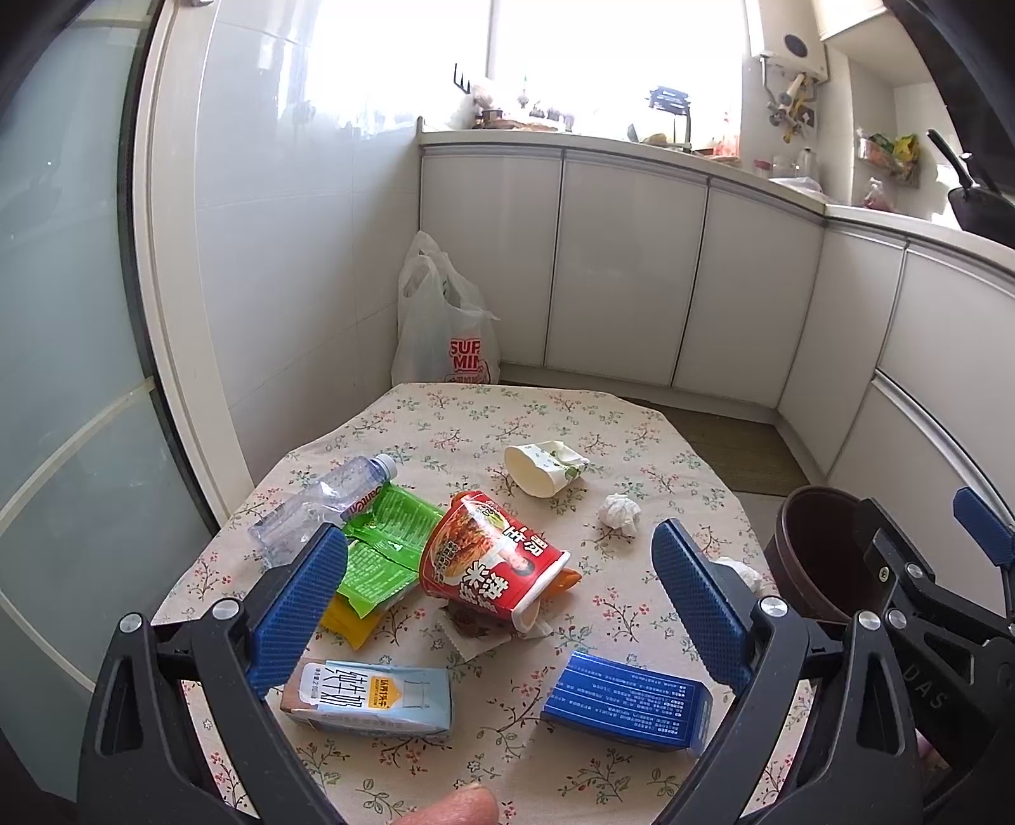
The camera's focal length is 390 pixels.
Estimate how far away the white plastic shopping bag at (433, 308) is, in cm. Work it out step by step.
Actual span ≈ 22.7 cm
Edge pixels: (398, 308), (485, 308)
Span in the image = 485 − 398 = 87 px
Distance = focal length × actual span / span in the image = 390 × 22.7 / 87 = 101.8 cm
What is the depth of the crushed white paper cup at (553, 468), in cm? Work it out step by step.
Actual span ≈ 9.2 cm
Edge pixels: (510, 474), (587, 464)
Span in the image = √((587 − 510)² + (474 − 464)²) = 78 px
Distance = focal length × actual span / span in the image = 390 × 9.2 / 78 = 46.0 cm
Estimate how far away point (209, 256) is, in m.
0.382
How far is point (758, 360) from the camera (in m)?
1.014
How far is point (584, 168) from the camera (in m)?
0.865
